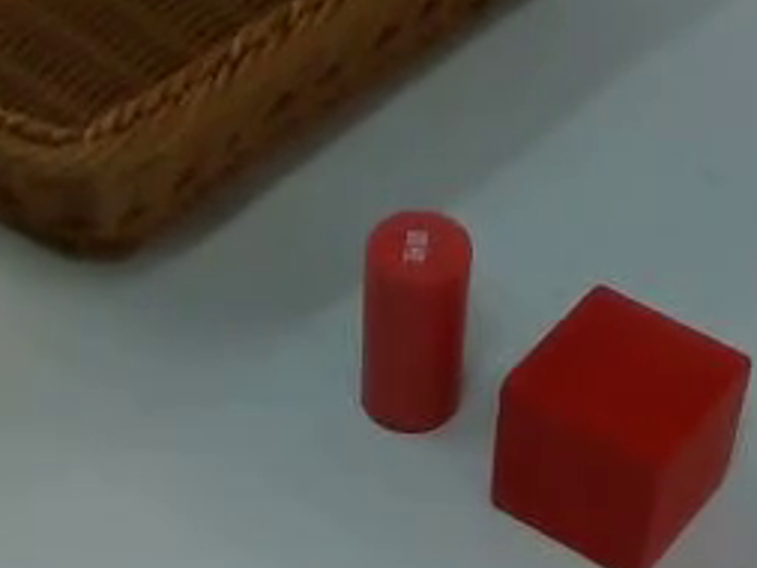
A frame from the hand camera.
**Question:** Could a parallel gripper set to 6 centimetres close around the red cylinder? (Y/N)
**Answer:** Y.

